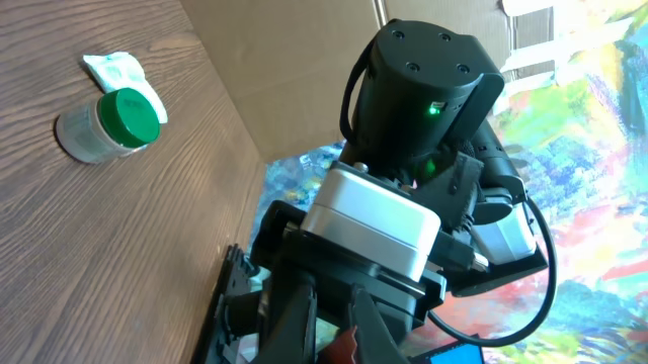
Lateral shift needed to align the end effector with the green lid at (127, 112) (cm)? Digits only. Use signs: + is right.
-21.5
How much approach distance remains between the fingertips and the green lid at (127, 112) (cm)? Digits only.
28.0
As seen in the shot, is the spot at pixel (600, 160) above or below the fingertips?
above
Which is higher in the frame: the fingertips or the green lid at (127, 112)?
the green lid at (127, 112)
